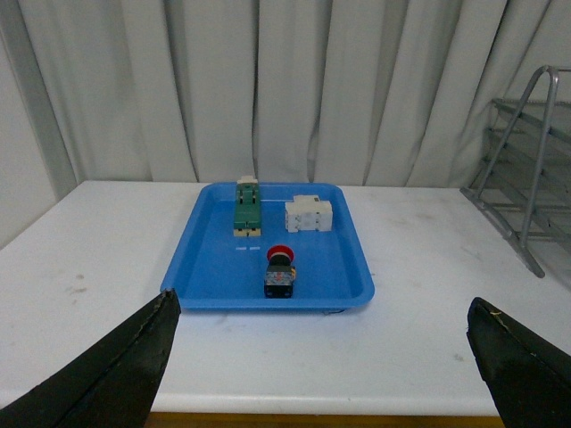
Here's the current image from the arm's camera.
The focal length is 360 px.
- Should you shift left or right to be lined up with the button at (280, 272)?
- Left.
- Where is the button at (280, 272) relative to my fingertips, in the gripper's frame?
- 1.4 centimetres left, 21.2 centimetres down, 27.6 centimetres forward.
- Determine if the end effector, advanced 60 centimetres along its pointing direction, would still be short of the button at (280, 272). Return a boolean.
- False
